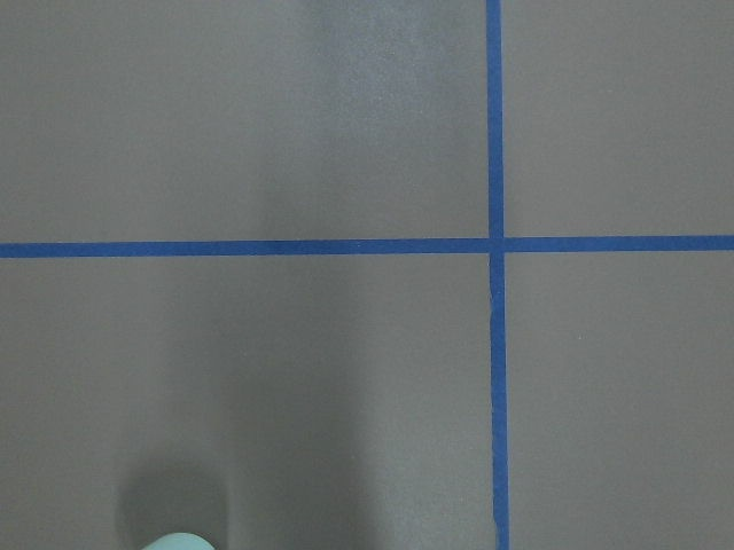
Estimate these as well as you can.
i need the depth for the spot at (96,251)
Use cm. 36.4 centimetres
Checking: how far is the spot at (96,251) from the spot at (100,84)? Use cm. 11.8 centimetres
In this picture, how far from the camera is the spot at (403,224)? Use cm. 35.7 centimetres
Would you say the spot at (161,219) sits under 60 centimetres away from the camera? yes
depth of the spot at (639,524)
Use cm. 34.2 centimetres
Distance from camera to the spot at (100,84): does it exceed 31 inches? no
